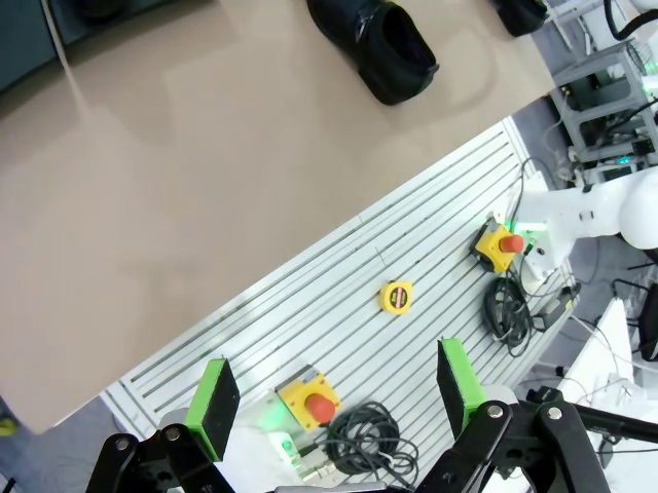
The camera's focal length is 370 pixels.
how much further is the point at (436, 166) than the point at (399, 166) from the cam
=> roughly 19.8 centimetres
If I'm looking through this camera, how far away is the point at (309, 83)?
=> roughly 47.5 centimetres
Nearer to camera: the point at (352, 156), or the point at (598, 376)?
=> the point at (352, 156)
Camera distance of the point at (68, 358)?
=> roughly 34.4 centimetres
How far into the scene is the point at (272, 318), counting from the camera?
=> roughly 59.0 centimetres
